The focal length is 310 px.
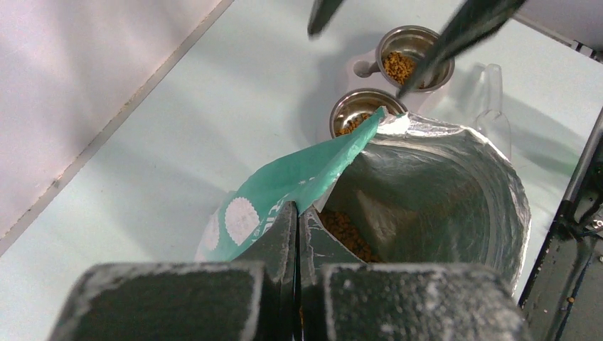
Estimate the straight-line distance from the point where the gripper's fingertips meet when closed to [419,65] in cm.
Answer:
10.8

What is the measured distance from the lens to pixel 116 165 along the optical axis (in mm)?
511

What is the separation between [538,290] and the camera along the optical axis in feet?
1.54

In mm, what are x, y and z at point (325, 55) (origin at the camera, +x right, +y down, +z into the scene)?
(41, -220, 577)

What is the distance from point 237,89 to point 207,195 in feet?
0.65

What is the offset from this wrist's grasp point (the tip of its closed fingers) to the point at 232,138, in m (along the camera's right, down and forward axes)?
(-0.121, -0.075, 0.378)

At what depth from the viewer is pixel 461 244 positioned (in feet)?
0.60

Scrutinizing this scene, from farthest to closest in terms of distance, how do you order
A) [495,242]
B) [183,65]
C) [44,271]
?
[183,65] > [44,271] > [495,242]

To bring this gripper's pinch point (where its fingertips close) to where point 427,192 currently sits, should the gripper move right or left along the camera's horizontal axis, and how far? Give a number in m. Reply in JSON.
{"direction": "right", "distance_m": 0.082}

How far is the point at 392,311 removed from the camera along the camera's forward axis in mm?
31

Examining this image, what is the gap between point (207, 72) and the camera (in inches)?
22.18

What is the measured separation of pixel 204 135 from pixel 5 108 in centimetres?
25.2

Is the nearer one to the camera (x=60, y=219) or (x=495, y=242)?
(x=495, y=242)

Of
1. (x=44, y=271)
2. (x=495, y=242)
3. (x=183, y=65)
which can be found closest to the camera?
(x=495, y=242)

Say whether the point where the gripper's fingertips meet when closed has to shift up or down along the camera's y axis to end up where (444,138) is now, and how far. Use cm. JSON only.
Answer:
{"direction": "up", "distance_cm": 3.6}

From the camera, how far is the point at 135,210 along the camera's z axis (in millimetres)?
491

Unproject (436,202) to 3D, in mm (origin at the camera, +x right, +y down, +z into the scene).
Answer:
(84, 20, 194)

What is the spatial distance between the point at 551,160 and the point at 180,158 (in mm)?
642

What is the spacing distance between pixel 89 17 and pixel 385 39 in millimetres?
444

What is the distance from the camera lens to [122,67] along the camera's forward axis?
501 millimetres

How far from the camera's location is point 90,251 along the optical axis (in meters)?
0.47

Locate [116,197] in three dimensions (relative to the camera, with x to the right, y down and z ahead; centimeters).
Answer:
(-30.6, 4.2, 49.6)

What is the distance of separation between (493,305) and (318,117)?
0.52 metres

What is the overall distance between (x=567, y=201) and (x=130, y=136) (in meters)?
0.75

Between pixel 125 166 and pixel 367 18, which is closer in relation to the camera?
pixel 125 166

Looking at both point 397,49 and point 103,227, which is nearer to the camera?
point 103,227

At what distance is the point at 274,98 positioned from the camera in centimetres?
55.0
